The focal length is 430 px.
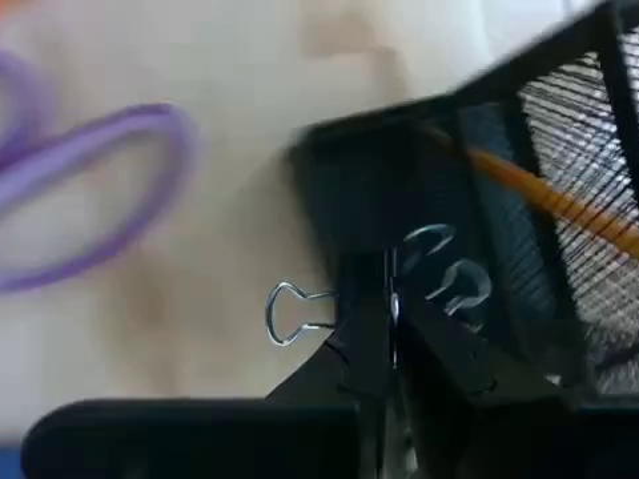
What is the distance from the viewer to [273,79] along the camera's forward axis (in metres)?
0.168

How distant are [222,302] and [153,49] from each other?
0.309ft

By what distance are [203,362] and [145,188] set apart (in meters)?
0.066

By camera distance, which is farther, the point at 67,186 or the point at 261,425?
the point at 67,186

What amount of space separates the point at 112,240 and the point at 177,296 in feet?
0.096

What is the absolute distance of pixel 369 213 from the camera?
16.9 centimetres

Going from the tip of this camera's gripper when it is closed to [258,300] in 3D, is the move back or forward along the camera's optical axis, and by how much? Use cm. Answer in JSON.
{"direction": "forward", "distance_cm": 6.1}

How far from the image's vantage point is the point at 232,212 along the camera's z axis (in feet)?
0.545

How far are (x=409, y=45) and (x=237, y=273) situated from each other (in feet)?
0.384

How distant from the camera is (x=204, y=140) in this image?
0.163 m

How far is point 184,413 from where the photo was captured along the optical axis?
0.036 meters

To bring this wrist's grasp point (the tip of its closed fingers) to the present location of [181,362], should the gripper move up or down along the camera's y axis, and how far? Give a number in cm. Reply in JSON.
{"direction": "down", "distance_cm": 2.6}

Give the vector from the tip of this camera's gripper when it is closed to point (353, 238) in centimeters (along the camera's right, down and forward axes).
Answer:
(-0.7, -1.9, 6.1)

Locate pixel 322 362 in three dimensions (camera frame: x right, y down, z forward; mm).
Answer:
(1, 19, 69)

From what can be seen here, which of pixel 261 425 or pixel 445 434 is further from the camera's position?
pixel 445 434

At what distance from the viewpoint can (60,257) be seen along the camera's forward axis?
154 mm

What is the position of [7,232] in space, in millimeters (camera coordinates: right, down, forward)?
(-102, -2, 151)

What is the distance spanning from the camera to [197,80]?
0.535 ft

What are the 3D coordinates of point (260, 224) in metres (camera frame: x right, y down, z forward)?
(-0.022, -0.006, 0.168)

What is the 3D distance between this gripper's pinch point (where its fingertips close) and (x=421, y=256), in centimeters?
6.7

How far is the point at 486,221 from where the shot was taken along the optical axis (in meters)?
0.167

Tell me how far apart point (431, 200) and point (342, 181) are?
3.6cm

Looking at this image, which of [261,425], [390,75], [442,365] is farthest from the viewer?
[390,75]

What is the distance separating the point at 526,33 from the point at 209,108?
0.480ft

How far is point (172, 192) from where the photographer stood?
0.161 m

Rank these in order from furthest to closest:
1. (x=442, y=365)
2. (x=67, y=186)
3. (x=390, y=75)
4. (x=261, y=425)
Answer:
(x=390, y=75) > (x=67, y=186) > (x=442, y=365) > (x=261, y=425)
